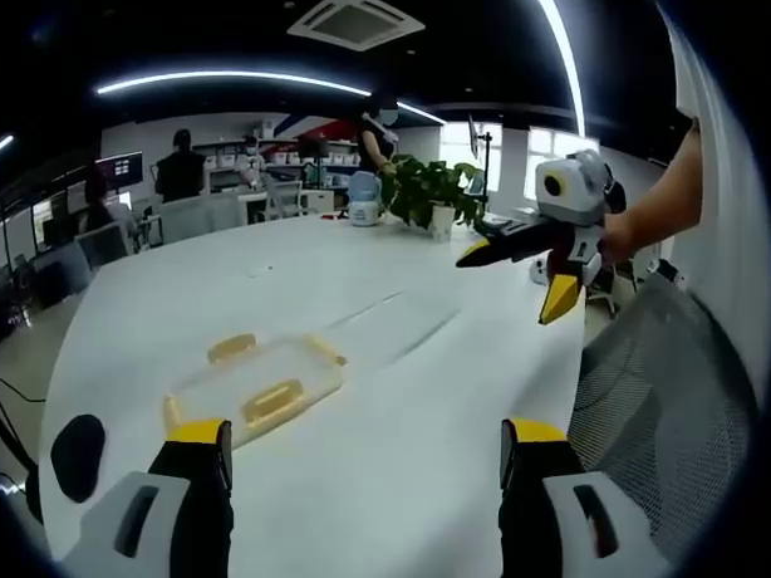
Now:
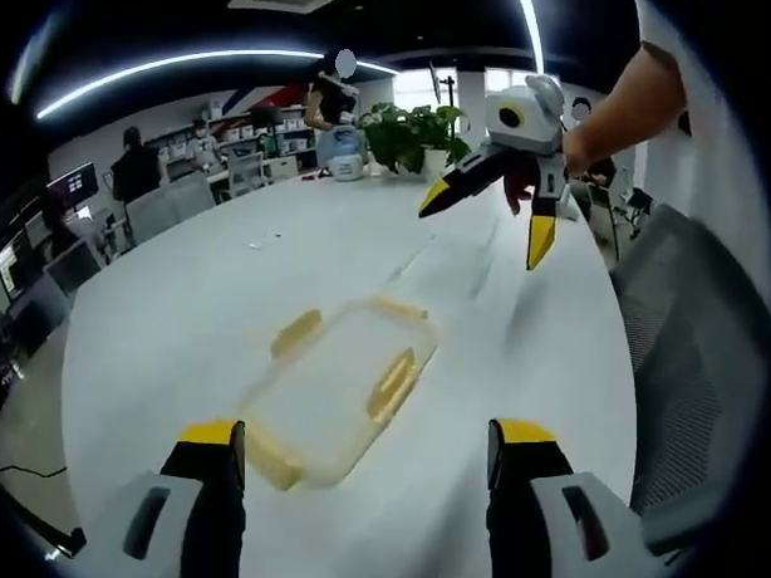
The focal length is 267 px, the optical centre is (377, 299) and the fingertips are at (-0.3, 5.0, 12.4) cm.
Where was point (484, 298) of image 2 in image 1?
[414, 356]
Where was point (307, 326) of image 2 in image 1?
[240, 345]
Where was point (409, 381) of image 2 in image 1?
[294, 407]
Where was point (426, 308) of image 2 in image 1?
[344, 354]
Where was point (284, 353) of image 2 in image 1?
[219, 362]
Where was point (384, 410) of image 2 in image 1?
[259, 420]
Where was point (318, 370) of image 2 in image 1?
[238, 381]
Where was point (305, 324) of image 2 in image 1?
[239, 344]
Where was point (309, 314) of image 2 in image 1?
[244, 336]
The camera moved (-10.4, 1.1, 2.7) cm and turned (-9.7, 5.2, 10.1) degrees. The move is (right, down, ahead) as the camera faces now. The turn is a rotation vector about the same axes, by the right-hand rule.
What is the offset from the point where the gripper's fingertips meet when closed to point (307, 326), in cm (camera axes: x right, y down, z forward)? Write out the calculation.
Same point in image 1: (240, 345)
Lens distortion: too large to triangulate
Estimated depth ~ 22.8 cm
Right of the camera ~ -6.2 cm
Down from the camera ~ 2.3 cm
From the fingertips = (right, down, depth) - fingertips = (-6.2, 2.3, 22.8) - (-0.3, 5.0, 12.4) = (-5.9, -2.7, 10.4) cm
Would the fingertips close on that exact spot? no
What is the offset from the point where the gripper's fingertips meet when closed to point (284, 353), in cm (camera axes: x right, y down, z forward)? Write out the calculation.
Same point in image 1: (219, 362)
Lens distortion: too large to triangulate
Estimated depth ~ 21.3 cm
Right of the camera ~ -7.9 cm
Down from the camera ~ 4.6 cm
From the fingertips = (right, down, depth) - fingertips = (-7.9, 4.6, 21.3) - (-0.3, 5.0, 12.4) = (-7.6, -0.4, 8.9) cm
Would the fingertips close on that exact spot? no
